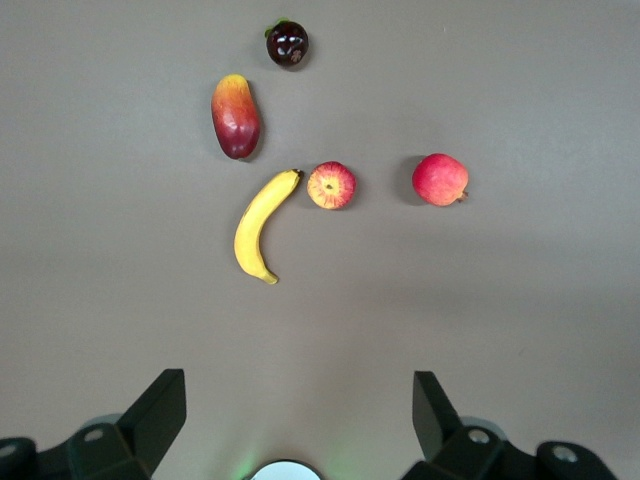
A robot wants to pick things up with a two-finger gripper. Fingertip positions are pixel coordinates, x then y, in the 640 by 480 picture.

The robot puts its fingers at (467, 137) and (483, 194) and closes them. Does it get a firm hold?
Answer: No

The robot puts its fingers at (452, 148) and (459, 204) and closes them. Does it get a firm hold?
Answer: Yes

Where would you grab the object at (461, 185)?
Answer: [[435, 210], [442, 149]]

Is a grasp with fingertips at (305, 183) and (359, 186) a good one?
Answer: Yes

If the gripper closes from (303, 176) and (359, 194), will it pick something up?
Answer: Yes

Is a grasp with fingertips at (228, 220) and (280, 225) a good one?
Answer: Yes

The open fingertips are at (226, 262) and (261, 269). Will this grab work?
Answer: No

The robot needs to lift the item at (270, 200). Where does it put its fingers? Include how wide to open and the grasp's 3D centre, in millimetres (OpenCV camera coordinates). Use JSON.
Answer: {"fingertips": [[238, 213], [273, 224]], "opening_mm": 59, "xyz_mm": [-109, -41, 632]}

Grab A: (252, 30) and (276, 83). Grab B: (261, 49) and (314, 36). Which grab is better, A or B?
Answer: B

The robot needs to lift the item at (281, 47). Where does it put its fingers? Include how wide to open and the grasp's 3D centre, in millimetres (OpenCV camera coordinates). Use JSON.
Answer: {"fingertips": [[263, 57], [314, 35]], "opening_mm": 81, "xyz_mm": [-51, -294, 572]}

